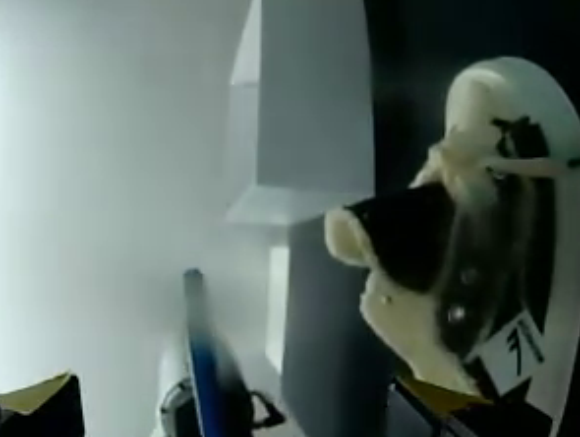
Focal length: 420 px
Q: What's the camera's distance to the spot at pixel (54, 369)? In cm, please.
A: ~143.8 centimetres
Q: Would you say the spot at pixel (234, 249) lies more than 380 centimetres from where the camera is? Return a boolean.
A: false
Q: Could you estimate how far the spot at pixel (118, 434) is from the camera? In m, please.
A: ~1.485 metres
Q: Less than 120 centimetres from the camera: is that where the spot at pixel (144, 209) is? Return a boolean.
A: false
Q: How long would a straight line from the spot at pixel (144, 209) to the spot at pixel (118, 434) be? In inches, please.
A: ~38.2 inches
